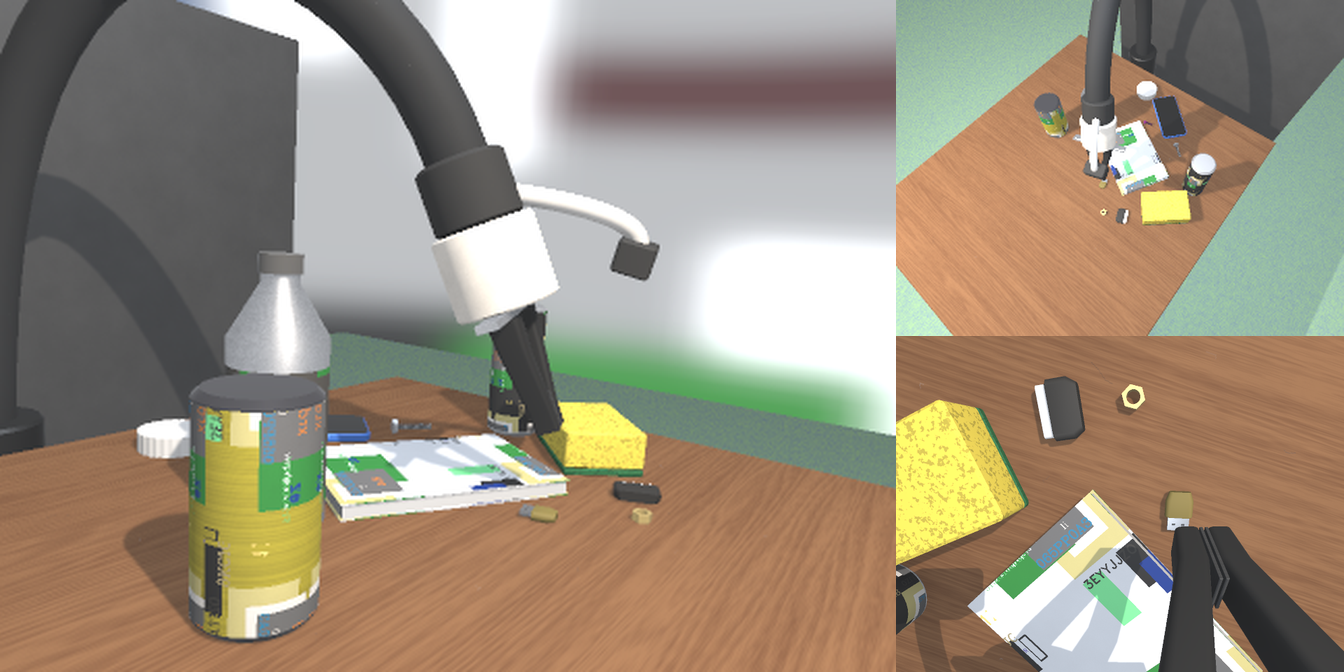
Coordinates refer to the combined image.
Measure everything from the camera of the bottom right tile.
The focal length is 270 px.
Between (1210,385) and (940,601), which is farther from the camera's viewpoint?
(940,601)

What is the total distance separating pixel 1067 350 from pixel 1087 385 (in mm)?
24

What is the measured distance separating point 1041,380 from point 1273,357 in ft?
0.465

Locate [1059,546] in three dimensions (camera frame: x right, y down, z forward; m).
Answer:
(-0.041, 0.029, 0.183)

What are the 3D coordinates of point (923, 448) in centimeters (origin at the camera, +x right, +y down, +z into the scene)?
(-10.8, -3.0, 14.7)

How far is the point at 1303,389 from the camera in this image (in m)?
0.160

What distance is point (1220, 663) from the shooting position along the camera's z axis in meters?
0.194

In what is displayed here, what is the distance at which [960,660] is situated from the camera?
22.8 centimetres

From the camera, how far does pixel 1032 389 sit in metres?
0.173

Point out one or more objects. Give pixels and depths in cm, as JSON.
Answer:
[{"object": "nut", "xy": [1129, 390], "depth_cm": 16.2}, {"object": "book", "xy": [1090, 600], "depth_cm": 19.1}, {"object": "sponge", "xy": [949, 478], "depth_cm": 15.0}, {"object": "plug", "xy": [1178, 509], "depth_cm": 17.6}]

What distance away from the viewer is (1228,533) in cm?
10.7

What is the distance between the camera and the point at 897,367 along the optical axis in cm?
17.7

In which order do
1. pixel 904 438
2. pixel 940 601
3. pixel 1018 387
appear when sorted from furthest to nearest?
pixel 940 601 > pixel 1018 387 > pixel 904 438

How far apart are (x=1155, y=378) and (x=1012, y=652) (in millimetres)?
236

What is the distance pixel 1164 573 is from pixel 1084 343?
0.156m

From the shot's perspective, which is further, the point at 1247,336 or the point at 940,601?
the point at 940,601

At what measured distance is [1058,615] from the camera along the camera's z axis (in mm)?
196

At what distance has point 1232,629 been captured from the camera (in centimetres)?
20.0
